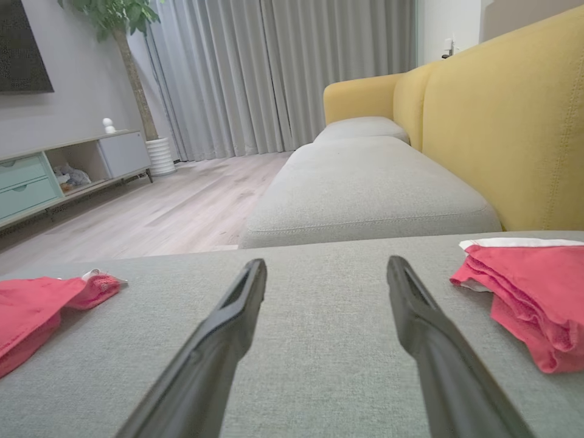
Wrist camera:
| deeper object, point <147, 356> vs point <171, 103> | point <171, 103> |
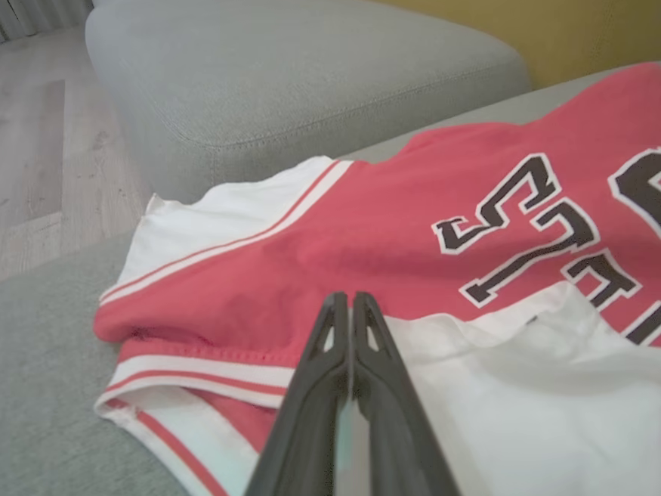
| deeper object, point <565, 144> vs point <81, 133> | point <81, 133> |
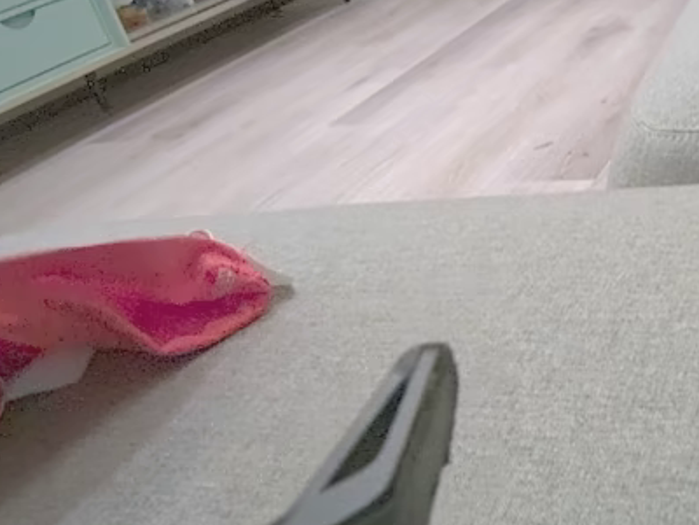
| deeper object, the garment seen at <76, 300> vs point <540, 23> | point <540, 23> |
